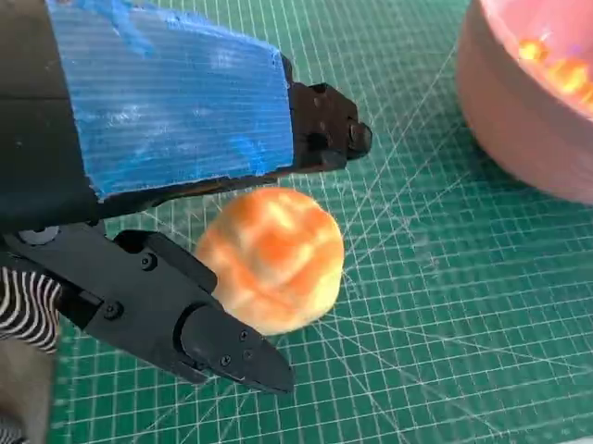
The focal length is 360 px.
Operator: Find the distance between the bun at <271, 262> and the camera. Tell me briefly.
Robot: It's roughly 5.2 inches from the lens.
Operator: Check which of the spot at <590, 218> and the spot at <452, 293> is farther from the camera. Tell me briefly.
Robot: Farther: the spot at <590, 218>
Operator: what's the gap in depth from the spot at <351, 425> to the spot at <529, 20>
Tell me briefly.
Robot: Something like 3.2 inches.
